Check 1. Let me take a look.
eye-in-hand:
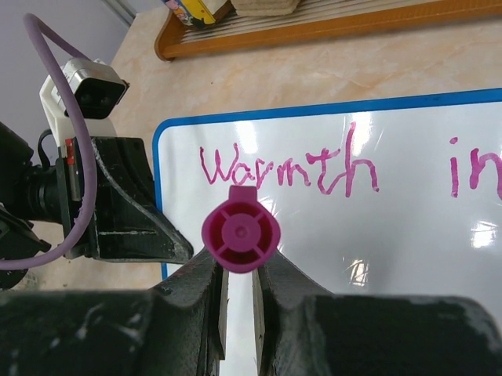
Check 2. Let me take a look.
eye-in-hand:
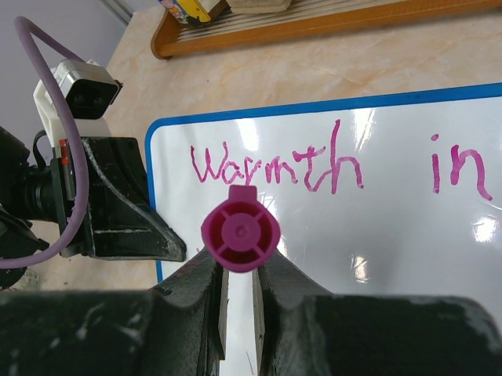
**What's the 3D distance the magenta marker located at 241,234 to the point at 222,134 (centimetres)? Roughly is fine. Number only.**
14

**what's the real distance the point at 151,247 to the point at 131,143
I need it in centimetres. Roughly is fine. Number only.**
10

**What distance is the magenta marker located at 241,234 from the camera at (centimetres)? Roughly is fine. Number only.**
7

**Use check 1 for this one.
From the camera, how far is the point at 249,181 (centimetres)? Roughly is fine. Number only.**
20

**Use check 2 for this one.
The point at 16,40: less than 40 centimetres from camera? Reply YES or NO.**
NO

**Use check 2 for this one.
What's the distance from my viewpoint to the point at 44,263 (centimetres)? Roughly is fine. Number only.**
50

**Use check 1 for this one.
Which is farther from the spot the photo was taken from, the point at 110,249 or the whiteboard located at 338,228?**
point at 110,249

